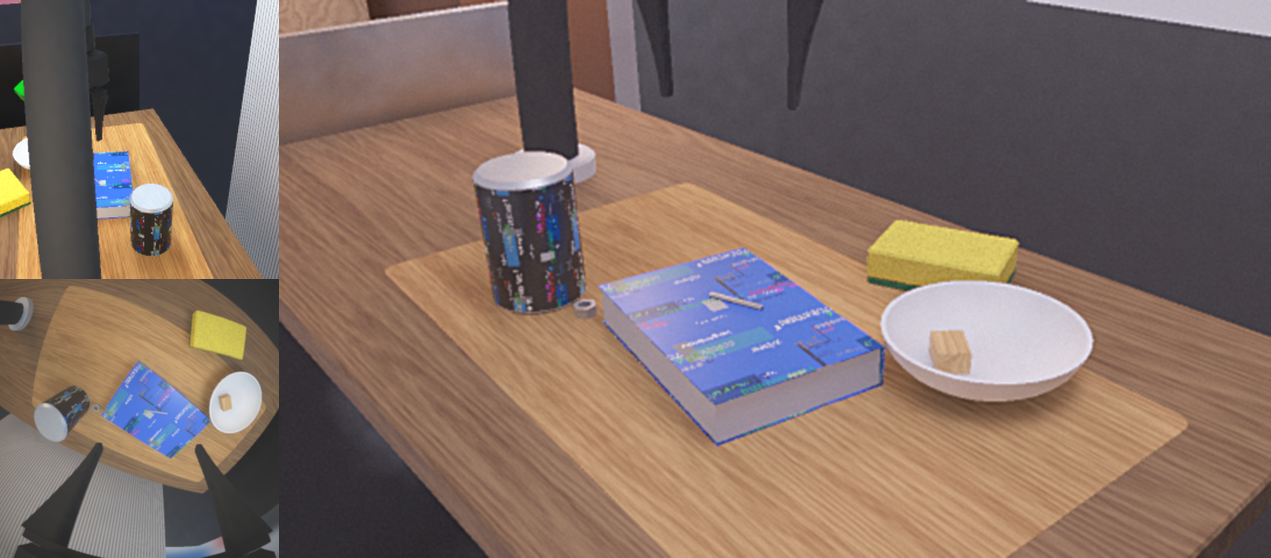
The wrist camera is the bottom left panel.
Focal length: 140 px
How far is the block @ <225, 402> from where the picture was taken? Its depth is about 25.0 cm.
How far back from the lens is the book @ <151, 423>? 27.5 cm from the camera.
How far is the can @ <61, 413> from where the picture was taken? Close to 19.3 cm.
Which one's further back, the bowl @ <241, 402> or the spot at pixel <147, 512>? The spot at pixel <147, 512> is further.
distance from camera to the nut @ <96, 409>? The camera is 29.8 cm from the nut @ <96, 409>.
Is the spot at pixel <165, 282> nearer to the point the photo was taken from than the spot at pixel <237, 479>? yep
